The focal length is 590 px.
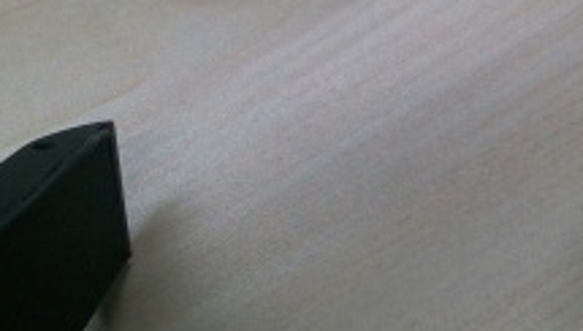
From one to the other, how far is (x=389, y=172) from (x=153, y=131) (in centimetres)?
4.5

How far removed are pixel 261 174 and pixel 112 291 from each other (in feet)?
0.104

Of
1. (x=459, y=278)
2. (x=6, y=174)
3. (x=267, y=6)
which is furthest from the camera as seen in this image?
(x=267, y=6)

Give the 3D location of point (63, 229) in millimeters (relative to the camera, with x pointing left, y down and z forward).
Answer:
(28, 8, 78)

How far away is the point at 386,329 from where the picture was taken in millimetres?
97

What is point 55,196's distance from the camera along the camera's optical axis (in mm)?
76

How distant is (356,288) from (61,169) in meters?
0.050

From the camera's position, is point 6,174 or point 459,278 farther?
point 459,278

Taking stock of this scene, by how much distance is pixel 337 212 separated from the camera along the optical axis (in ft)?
0.343

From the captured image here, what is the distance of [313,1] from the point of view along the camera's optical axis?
0.121 m

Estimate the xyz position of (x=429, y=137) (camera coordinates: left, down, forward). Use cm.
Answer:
(-2.6, -0.5, 10.8)

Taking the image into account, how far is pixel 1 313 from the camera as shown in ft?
0.224

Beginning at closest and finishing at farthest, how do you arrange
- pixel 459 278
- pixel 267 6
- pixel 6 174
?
pixel 6 174 < pixel 459 278 < pixel 267 6

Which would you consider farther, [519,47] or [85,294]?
[519,47]

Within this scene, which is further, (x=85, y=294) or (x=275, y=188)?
(x=275, y=188)

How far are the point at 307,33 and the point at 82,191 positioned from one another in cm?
5.7

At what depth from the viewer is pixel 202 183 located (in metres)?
0.110

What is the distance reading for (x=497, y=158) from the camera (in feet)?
0.343

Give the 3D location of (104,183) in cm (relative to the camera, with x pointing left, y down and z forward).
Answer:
(2.6, 0.2, 8.6)

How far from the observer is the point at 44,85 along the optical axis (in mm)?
120

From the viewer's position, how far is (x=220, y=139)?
4.42 inches

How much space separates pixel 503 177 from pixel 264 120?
45 mm
